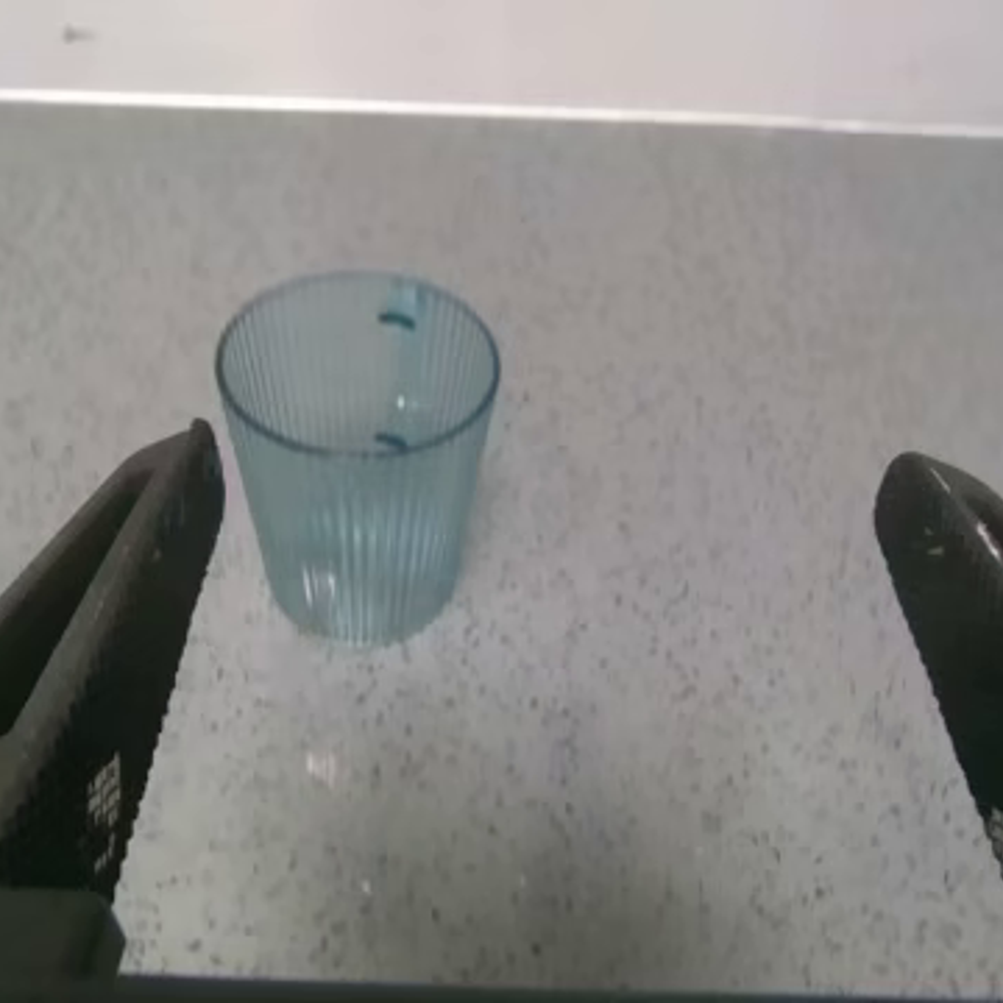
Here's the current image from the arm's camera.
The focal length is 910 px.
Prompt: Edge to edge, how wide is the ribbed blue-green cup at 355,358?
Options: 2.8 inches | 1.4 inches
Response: 2.8 inches

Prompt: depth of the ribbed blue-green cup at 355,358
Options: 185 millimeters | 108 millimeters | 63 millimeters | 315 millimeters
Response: 315 millimeters

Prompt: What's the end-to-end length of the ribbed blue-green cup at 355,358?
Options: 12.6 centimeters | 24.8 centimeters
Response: 12.6 centimeters

